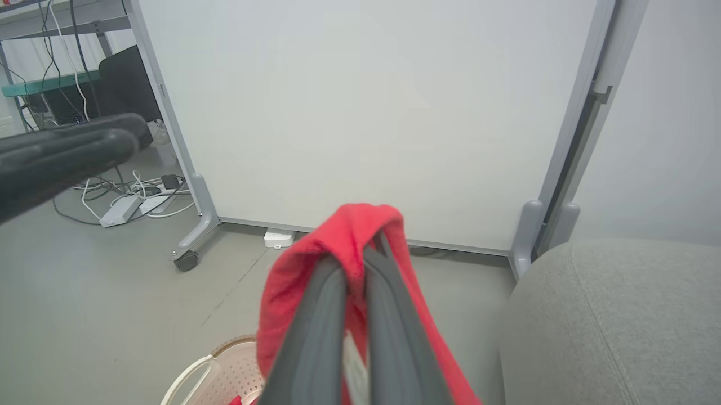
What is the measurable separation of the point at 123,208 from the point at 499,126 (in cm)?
137.1

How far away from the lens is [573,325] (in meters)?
0.294

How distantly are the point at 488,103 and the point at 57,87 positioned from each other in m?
1.838

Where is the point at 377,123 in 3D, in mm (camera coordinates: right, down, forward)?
(45, -178, 644)

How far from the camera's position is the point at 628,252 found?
0.339m

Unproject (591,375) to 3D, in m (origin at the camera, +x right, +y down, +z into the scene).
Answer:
(0.222, 0.168, 0.247)

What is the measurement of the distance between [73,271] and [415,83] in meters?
1.180

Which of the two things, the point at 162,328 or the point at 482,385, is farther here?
the point at 162,328

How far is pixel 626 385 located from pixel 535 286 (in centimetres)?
17.1

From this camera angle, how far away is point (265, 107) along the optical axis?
690 millimetres

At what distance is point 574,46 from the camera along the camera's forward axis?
48.2cm

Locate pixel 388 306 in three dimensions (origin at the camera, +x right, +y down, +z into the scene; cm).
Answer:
(0.7, 2.3, 6.0)

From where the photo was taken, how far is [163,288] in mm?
775

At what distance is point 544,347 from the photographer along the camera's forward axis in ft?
1.043

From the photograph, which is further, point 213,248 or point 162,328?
point 213,248

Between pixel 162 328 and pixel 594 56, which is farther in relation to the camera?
pixel 162 328

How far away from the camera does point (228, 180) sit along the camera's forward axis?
84.7 centimetres

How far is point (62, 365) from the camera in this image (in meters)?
0.585

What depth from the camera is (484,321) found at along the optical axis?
654 mm

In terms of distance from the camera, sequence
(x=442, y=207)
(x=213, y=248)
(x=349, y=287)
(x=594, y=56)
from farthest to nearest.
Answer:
1. (x=213, y=248)
2. (x=442, y=207)
3. (x=594, y=56)
4. (x=349, y=287)

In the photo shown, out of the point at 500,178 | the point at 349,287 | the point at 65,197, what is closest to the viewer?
the point at 349,287

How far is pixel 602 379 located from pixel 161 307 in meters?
0.900

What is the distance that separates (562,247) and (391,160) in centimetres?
40.0
